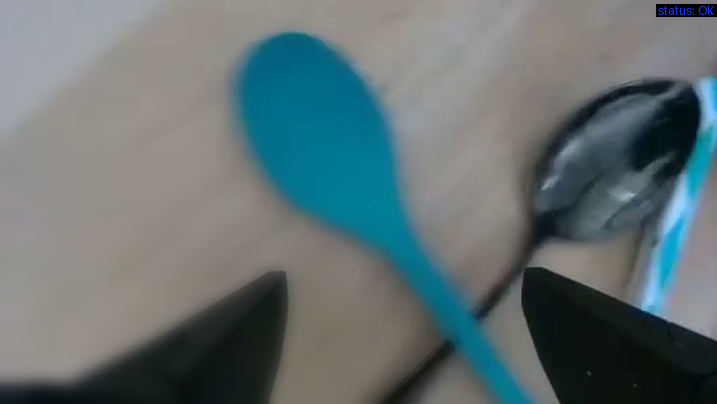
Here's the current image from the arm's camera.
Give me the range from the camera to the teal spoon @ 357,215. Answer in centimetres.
12.5 cm

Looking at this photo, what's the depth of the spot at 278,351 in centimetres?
9.7 cm

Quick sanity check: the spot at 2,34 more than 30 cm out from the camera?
no

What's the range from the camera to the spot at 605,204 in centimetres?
12.8 cm

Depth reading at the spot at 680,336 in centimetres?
6.8 cm

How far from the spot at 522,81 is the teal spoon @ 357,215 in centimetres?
6.7 cm

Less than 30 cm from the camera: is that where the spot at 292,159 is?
yes

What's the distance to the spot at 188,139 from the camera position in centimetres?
12.1 cm

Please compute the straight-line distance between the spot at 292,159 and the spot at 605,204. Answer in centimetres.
9.1 cm

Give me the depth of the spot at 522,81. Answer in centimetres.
13.8 cm

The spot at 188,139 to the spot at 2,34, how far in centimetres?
5.3 cm

